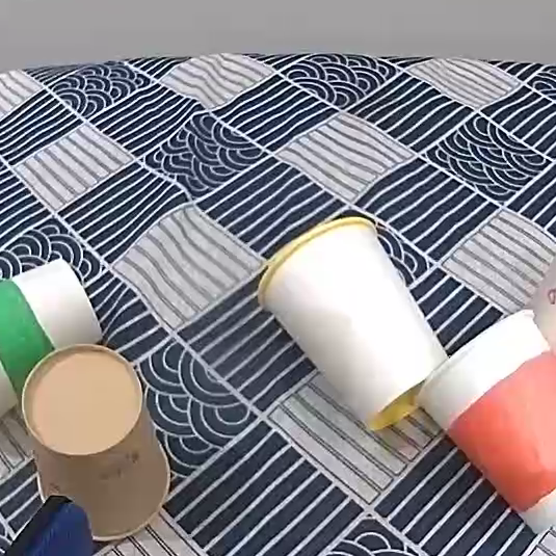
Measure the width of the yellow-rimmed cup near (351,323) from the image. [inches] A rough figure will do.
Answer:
2 inches
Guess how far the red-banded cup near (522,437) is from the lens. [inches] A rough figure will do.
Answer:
11 inches
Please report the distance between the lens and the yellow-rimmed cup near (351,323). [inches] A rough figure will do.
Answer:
12 inches
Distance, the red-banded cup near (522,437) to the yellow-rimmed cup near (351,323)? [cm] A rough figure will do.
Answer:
10 centimeters
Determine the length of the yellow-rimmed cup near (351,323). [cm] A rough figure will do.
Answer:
9 centimeters
